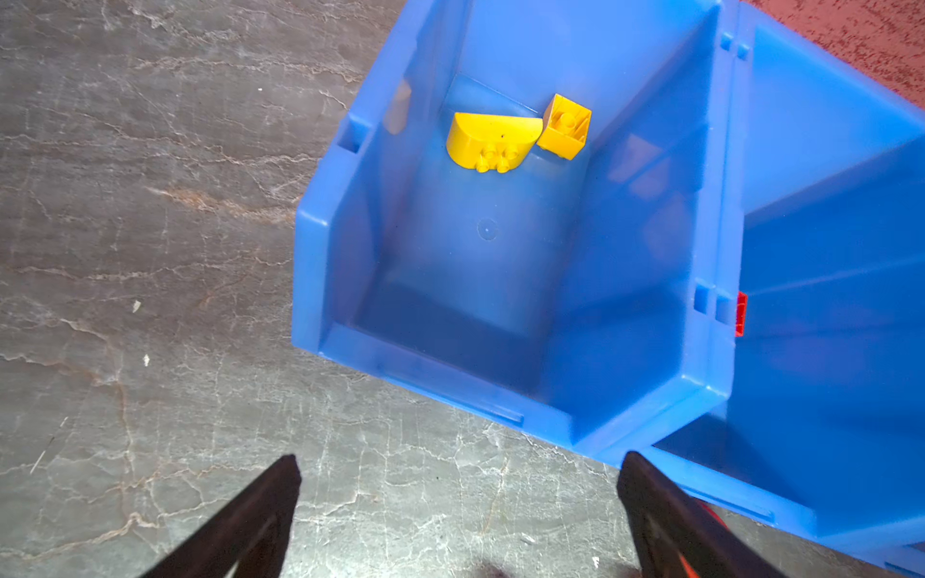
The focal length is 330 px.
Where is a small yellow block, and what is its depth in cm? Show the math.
Position in the image: (566, 117)
Edges: (543, 118), (586, 138)
Apparent span = sqrt((586 - 543)^2 + (138 - 118)^2) = 47 px
True span ≈ 3.6 cm
Depth = focal length * true span / apparent span = 330 * 3.6 / 47 = 25.3 cm
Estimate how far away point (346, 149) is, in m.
0.111
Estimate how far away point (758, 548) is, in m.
0.231
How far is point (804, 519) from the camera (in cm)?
18.0
